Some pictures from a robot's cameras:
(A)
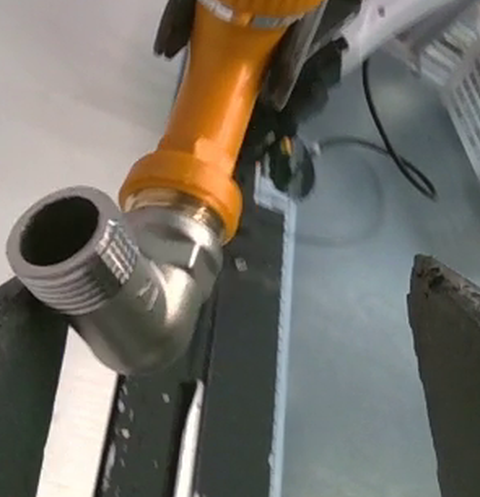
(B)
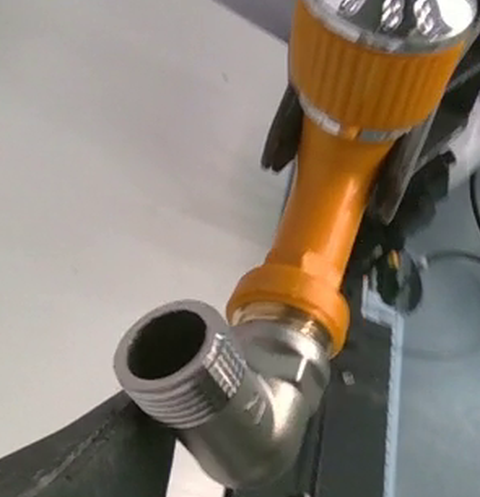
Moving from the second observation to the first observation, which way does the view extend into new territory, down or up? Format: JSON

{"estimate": "down"}

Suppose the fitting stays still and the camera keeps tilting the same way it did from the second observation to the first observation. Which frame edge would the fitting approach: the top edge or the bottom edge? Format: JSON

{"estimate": "the top edge"}

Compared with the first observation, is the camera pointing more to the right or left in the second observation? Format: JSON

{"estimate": "left"}

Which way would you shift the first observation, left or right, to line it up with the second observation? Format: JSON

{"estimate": "right"}

